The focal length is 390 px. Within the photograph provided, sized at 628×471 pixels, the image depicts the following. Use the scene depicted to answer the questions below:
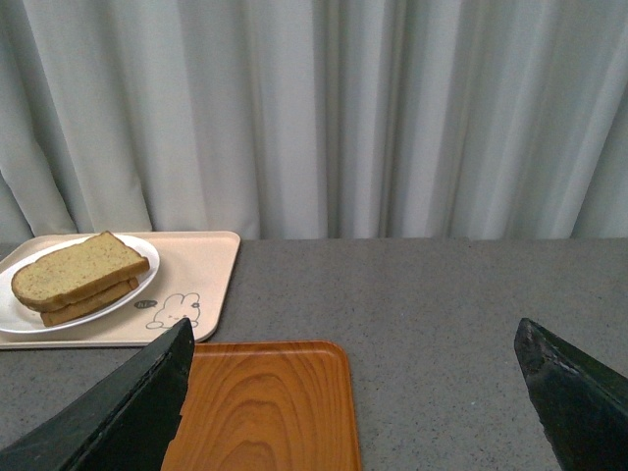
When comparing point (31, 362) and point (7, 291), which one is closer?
point (31, 362)

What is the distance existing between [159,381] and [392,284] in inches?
21.11

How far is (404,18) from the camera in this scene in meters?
0.563

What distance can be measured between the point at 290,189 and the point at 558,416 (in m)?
0.610

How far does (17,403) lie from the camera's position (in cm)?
41.2

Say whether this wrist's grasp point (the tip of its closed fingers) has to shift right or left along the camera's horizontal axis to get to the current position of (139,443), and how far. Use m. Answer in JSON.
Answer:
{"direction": "left", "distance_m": 0.042}

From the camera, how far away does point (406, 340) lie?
488 millimetres

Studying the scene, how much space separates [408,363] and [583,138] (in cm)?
47.8

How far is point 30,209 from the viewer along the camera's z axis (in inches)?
25.66

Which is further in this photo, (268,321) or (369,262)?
(369,262)

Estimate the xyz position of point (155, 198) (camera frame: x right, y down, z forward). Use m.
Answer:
(-0.275, -0.072, 0.675)

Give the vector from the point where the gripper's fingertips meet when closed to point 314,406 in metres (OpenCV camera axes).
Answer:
(-0.008, 0.149, 0.301)

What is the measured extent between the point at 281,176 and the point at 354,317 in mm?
276

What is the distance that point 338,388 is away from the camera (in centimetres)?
42.1

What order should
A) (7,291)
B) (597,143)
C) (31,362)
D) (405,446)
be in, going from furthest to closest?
(597,143) → (7,291) → (31,362) → (405,446)

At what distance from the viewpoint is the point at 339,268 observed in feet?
2.086

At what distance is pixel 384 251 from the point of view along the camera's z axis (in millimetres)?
679

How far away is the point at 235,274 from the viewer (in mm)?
622

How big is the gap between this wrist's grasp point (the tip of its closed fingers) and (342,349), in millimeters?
390

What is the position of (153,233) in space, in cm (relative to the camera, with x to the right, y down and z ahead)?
(-29.0, -1.3, 70.2)

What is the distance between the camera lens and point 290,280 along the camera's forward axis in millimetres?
606

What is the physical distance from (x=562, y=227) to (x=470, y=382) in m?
0.427

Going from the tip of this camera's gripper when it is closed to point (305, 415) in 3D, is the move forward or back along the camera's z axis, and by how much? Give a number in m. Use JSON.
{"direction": "forward", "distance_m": 0.292}

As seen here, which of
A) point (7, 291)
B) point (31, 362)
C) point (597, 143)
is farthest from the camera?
point (597, 143)

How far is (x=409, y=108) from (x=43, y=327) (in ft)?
1.993

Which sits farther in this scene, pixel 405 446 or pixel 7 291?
pixel 7 291

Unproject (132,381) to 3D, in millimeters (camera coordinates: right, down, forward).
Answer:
(-35, 27, 74)
